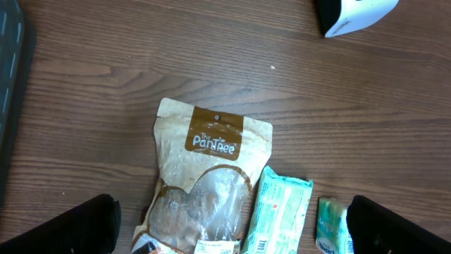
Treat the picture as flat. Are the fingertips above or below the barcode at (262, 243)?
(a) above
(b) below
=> a
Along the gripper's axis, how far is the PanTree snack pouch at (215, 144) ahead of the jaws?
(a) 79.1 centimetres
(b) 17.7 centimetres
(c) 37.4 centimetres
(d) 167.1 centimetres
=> b
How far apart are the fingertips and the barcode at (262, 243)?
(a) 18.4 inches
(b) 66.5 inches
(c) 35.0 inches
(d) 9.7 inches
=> d
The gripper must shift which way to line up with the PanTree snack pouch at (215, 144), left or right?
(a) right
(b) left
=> b
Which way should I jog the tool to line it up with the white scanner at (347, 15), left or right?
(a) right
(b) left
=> a
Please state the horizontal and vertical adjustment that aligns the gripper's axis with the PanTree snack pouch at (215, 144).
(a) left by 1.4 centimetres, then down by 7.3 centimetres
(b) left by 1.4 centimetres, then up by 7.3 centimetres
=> a
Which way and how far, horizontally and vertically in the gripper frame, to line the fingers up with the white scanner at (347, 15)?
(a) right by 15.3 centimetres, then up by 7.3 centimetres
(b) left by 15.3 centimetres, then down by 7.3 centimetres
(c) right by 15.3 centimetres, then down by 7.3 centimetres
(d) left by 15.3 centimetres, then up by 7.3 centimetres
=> a
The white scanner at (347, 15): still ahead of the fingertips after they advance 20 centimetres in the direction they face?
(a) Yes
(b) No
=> a
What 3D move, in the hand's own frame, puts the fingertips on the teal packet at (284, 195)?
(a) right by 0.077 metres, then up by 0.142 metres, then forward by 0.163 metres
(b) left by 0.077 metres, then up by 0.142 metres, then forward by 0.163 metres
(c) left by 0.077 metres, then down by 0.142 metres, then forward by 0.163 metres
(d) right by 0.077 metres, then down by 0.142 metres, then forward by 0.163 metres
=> d
